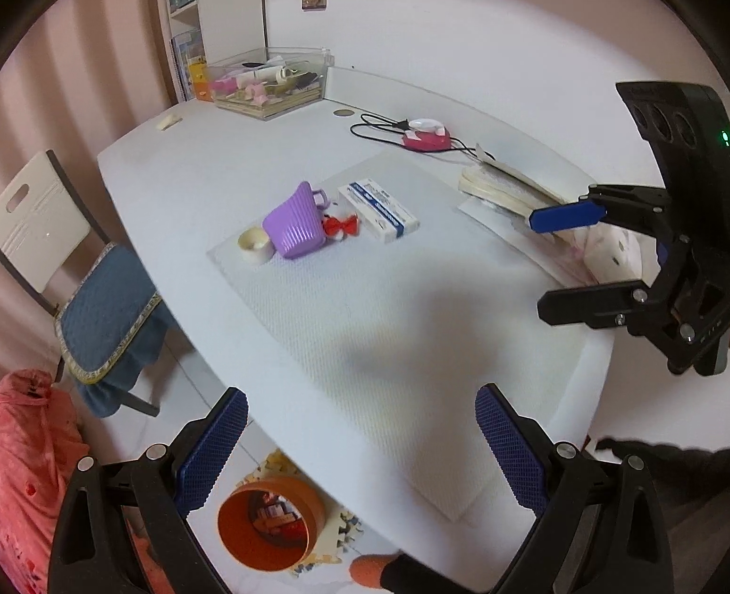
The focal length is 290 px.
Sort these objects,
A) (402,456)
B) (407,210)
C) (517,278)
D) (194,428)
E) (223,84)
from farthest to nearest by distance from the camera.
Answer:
(223,84) > (407,210) > (517,278) > (402,456) > (194,428)

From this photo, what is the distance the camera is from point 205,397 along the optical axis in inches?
35.72

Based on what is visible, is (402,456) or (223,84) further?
(223,84)

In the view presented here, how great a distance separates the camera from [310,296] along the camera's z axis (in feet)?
1.033

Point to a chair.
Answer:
[55,253]

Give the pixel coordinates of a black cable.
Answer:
[403, 125]

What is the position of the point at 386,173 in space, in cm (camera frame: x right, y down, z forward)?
(3.6, -20.5, 45.0)

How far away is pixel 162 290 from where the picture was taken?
31.1 cm

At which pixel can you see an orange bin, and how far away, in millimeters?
(267, 523), 615 millimeters

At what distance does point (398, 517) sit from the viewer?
201 mm

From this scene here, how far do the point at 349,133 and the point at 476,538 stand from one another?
673 mm

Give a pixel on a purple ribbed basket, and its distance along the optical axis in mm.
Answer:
(294, 222), 297 mm

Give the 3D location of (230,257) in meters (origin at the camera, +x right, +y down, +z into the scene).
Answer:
(-0.171, -0.052, 0.341)

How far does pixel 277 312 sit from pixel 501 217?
1.164ft

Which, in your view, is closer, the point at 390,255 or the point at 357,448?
the point at 357,448

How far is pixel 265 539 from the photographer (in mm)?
577

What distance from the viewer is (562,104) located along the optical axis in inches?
12.83

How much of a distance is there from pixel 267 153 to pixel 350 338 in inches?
15.89

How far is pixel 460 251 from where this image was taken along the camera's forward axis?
0.364m

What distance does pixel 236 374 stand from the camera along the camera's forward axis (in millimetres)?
264

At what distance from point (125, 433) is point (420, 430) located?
1222mm

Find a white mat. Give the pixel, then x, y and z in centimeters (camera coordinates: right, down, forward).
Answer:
[362,320], at (-0.3, 2.4, 30.3)

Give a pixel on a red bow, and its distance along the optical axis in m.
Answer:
(341,223), 0.343 m
